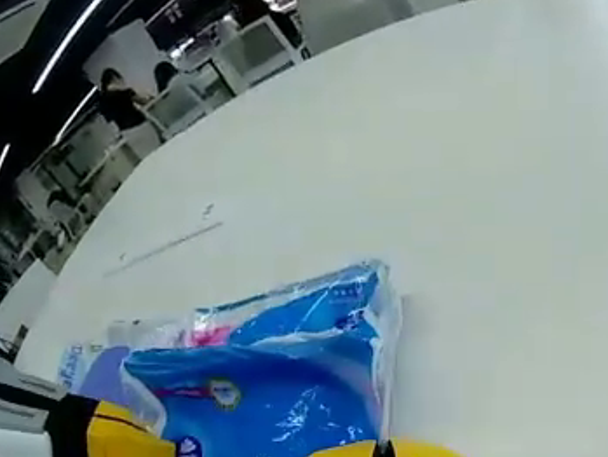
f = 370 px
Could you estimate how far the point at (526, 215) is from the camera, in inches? 6.4 inches
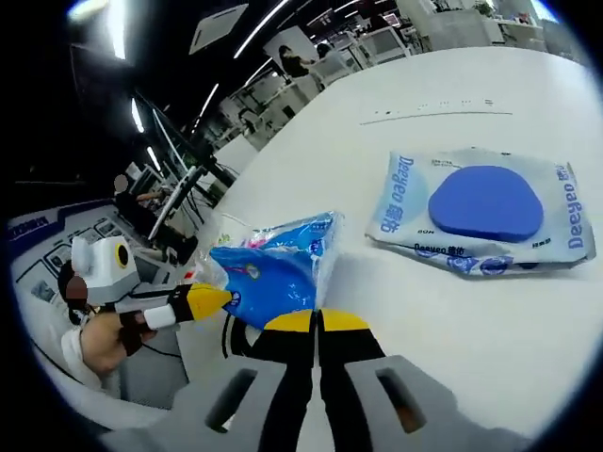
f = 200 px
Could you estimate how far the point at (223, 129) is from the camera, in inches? 183.1 inches
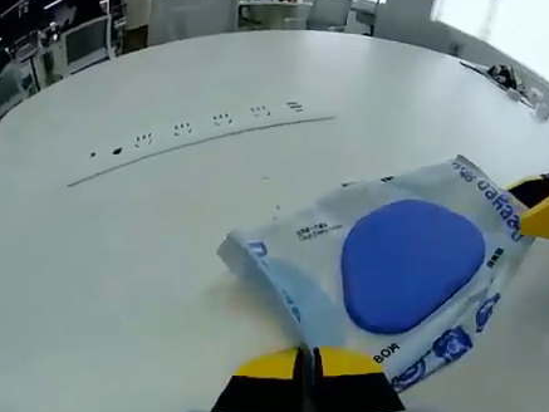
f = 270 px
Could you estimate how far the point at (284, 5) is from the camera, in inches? 101.5 inches
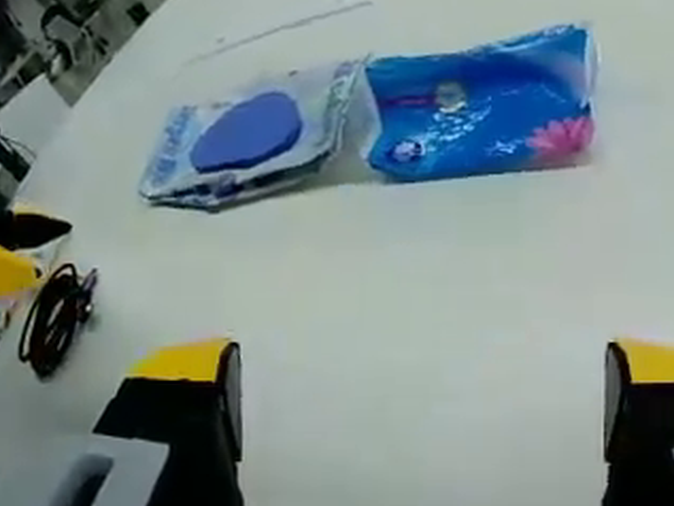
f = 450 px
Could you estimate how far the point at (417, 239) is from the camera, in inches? 8.9 inches
